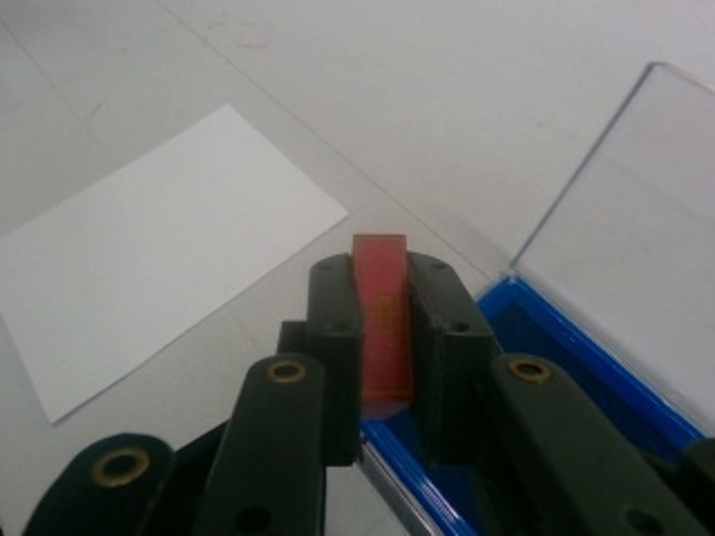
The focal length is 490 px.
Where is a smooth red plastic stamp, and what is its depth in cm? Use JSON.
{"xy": [383, 318], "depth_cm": 9.5}
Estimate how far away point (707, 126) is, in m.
0.24
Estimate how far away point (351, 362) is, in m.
0.08
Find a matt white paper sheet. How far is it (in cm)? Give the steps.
Location: (159, 253)
Endpoints: (11, 340), (291, 161)
Span in pixels = sqrt((291 - 11)**2 + (340 - 161)**2) = 332 px
Physical span ~ 15.0 cm
Depth = focal length * physical span / span in pixels = 490 * 15.0 / 332 = 22.1 cm
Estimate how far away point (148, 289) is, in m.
0.21
